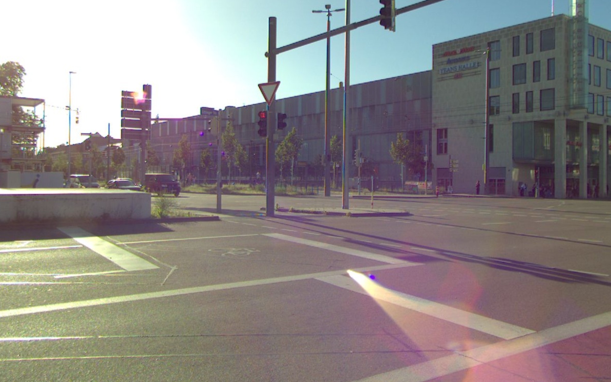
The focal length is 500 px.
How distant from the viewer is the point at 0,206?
11004 mm

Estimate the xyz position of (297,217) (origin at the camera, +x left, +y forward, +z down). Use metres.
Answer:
(0.25, 14.73, 0.73)

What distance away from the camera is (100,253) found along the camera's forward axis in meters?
7.98

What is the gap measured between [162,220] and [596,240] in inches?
397

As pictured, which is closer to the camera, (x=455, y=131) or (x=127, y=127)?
(x=127, y=127)

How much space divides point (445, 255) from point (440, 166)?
68.4m

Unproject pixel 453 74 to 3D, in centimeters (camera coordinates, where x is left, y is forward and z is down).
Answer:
(-2056, 7344, -1587)

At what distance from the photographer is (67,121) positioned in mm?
40829

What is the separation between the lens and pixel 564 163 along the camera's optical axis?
255ft

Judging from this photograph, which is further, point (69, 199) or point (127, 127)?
point (127, 127)

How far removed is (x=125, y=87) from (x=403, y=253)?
27.0 m

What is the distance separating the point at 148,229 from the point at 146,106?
76.6ft

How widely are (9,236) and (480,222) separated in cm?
1254

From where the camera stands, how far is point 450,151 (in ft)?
243

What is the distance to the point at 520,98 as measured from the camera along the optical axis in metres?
67.0

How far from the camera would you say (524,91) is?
6678cm

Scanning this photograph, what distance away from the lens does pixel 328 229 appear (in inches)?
484

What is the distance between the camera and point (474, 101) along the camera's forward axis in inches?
2807

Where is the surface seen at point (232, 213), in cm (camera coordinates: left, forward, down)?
(221, 1495, 65)

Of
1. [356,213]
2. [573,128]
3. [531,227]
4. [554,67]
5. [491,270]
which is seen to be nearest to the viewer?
[491,270]

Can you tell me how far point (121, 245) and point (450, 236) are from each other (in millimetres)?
7331

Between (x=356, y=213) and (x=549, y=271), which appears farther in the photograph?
(x=356, y=213)

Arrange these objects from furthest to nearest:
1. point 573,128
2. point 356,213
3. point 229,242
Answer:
point 573,128 > point 356,213 > point 229,242
